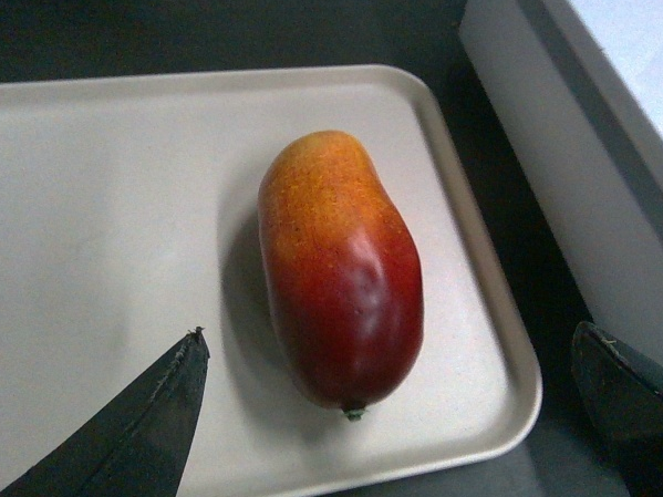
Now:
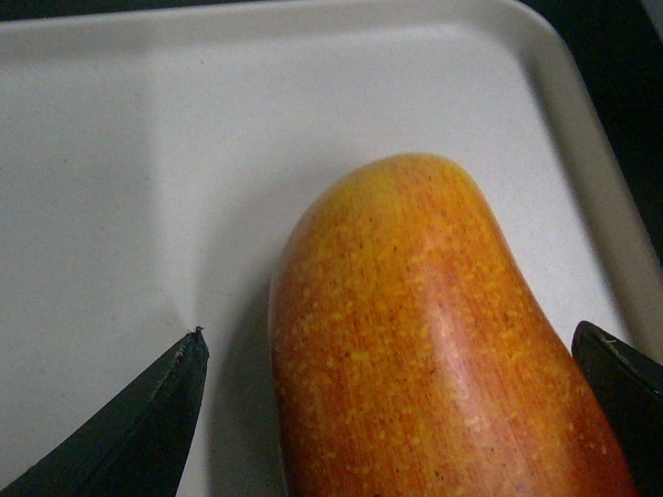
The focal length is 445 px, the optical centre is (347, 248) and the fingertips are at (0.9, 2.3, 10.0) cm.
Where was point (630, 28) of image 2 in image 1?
[474, 88]
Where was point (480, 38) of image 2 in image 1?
[387, 92]
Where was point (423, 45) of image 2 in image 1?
[351, 95]
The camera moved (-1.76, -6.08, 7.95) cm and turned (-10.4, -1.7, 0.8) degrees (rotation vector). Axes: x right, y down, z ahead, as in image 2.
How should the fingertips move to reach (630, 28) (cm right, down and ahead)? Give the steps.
Match in image 1: (474, 88)
Lens distortion: small
Corrected for the turn = (474, 88) rotated by (10.4, 1.7, -0.8) degrees = (497, -15)
Disparity in x = 497 − 630 = -133 px
Pixels from centre = 497 − 347 = 150 px
Depth = (focal length × move right − pixels from centre × move ahead) ÷ disparity = (445 × (-1.76) − 150 × 7.95) ÷ (-133) = (-783.2 − 1192.5) ÷ (-133) = -1975.7 ÷ (-133) = 14.9 cm
Right of the camera = (x − centre x) × depth ÷ focal length = (630 − 347) × 14.9 ÷ 445 = 9.5 cm
Down from the camera = (y − centre y) × depth ÷ focal length = (28 − 248) × 14.9 ÷ 445 = -7.4 cm
Offset = (right, down, depth) − fingertips = (9.5, -7.4, 14.9) − (0.9, 2.3, 10.0) = (8.6, -9.7, 4.9) cm
Between the fingers? no
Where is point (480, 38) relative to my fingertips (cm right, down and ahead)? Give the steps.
Match in image 1: (387, 92)
Lens distortion: small
Corrected for the turn = (387, 92) rotated by (10.4, 1.7, -0.8) degrees = (401, -7)
Disparity in x = 401 − 480 = -79 px
Pixels from centre = 401 − 347 = 54 px
Depth = (focal length × move right − pixels from centre × move ahead) ÷ disparity = (445 × (-1.76) − 54 × 7.95) ÷ (-79) = (-783.2 − 429.3) ÷ (-79) = -1212.5 ÷ (-79) = 15.3 cm
Right of the camera = (x − centre x) × depth ÷ focal length = (480 − 347) × 15.3 ÷ 445 = 4.6 cm
Down from the camera = (y − centre y) × depth ÷ focal length = (38 − 248) × 15.3 ÷ 445 = -7.2 cm
Offset = (right, down, depth) − fingertips = (4.6, -7.2, 15.3) − (0.9, 2.3, 10.0) = (3.7, -9.5, 5.3) cm
Between the fingers? no
